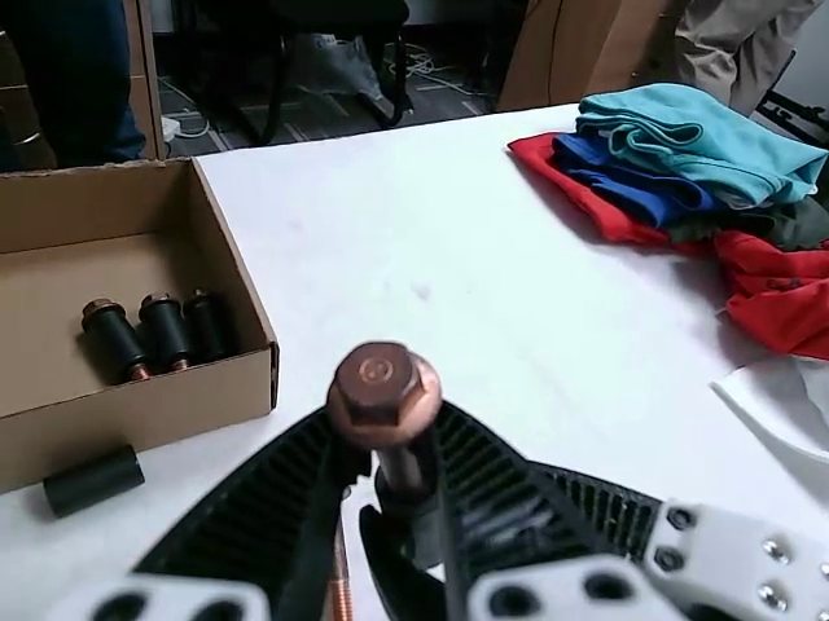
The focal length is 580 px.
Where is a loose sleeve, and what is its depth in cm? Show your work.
Position in the image: (93, 481)
Opposite edges: (85, 462), (101, 500)
Span in pixels = sqrt((101 - 85)^2 + (500 - 462)^2) = 41 px
Physical span: about 1.8 cm
Depth = focal length * physical span / span in pixels = 580 * 1.8 / 41 = 25.5 cm
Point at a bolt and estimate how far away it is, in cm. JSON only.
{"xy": [384, 387], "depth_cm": 10.6}
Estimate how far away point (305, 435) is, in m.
0.114
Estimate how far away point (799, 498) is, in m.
0.316
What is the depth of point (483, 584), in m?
0.075
